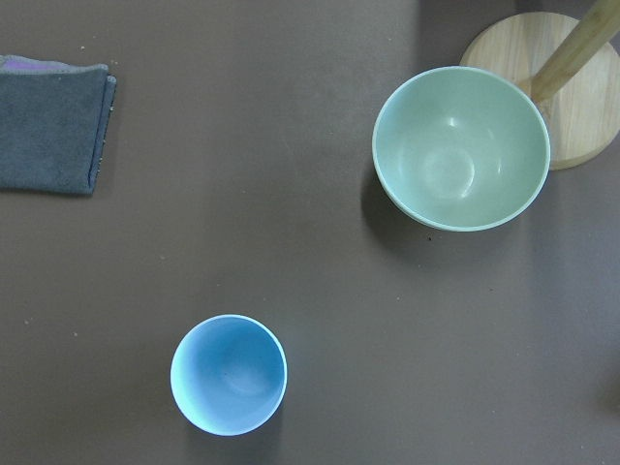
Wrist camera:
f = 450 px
<question>Which is farther away in this picture, the spot at pixel (233,21) or the blue cup located at (228,375)?</question>
<answer>the spot at pixel (233,21)</answer>
<question>Estimate depth: the spot at pixel (231,209).</question>
<answer>40 cm</answer>
<question>Camera-to-spot at pixel (178,340) range?</question>
<answer>38 cm</answer>
